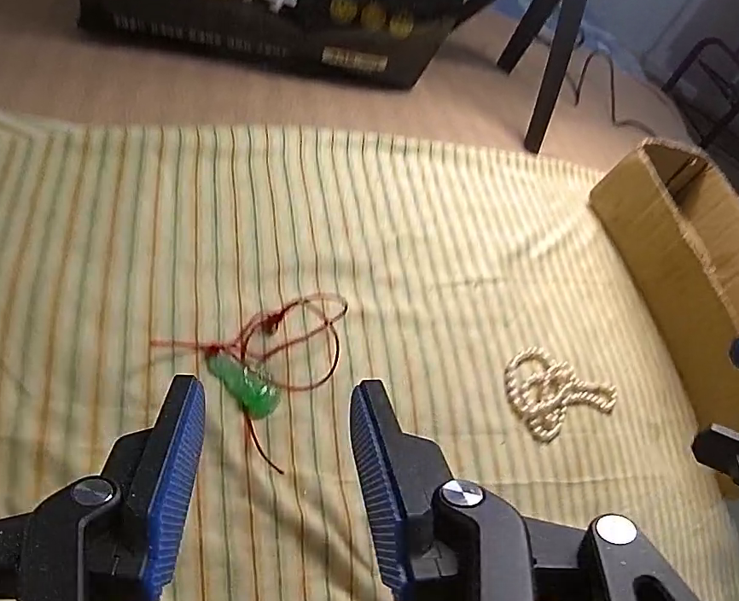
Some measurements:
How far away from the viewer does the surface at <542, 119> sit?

0.386 m

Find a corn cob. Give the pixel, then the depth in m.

not in frame

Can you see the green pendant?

yes

